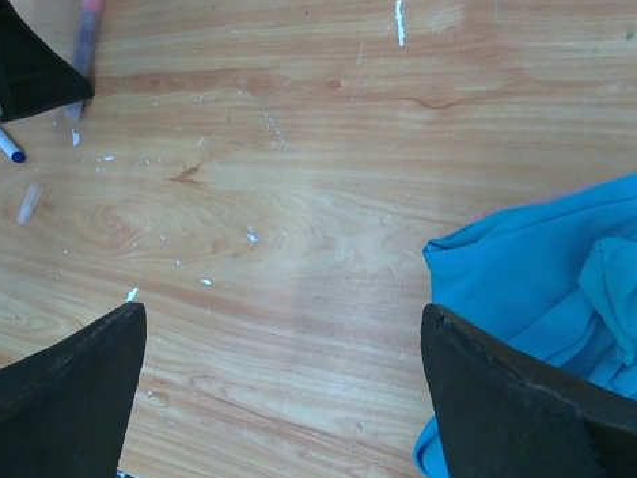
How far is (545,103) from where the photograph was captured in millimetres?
253

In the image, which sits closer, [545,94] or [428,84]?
[545,94]

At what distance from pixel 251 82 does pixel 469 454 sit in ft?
0.873

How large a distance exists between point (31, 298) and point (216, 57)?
0.771ft

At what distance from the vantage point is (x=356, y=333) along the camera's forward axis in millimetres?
283

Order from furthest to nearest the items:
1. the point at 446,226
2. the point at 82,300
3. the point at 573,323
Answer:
the point at 82,300
the point at 446,226
the point at 573,323

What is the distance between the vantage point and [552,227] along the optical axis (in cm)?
21.3

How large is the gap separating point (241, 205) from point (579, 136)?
0.183m

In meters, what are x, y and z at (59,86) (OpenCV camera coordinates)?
(-0.180, -0.106, 0.356)

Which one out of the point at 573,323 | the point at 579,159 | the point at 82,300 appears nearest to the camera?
the point at 573,323

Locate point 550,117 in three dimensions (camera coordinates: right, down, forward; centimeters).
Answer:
(10.8, -5.6, 25.1)

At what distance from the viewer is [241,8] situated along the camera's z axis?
0.332 meters

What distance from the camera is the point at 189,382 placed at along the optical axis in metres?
0.327

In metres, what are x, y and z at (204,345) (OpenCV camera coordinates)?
(-0.071, 0.066, 0.325)

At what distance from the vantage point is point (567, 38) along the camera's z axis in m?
0.251

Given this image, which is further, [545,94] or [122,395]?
[545,94]

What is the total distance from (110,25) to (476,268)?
31.9cm

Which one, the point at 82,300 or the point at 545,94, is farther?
the point at 82,300

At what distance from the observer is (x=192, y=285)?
332mm

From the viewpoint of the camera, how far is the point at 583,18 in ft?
0.816

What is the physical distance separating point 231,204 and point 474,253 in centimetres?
15.7

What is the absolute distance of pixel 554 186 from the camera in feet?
0.814

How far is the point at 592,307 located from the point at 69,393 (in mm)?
190
